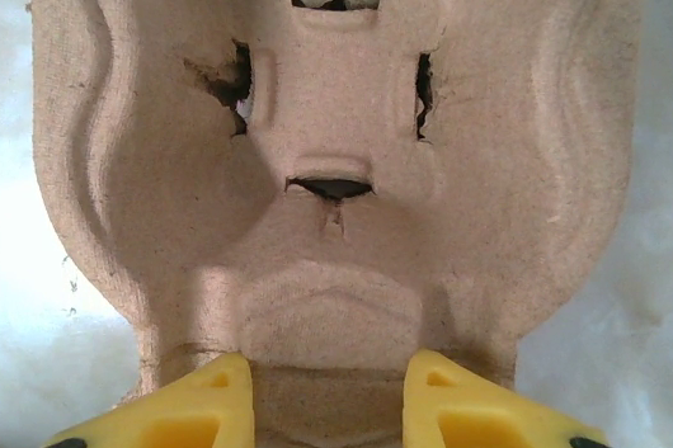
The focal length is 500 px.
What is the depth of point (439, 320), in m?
0.096
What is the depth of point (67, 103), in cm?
8.4
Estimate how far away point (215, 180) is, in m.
0.117
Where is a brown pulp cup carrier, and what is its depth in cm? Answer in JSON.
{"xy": [426, 45], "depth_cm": 12.5}
